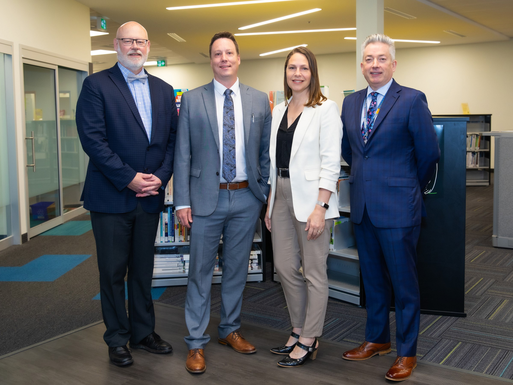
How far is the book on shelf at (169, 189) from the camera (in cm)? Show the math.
Opposite edges: (173, 173), (172, 201)
Actual span ≈ 23.0 cm
Span in pixels = √((173 - 172)² + (201 - 173)²) = 28 px
Focal length ≈ 450 px
Depth = focal length × actual span / span in pixels = 450 × 23.0 / 28 = 369.6 cm
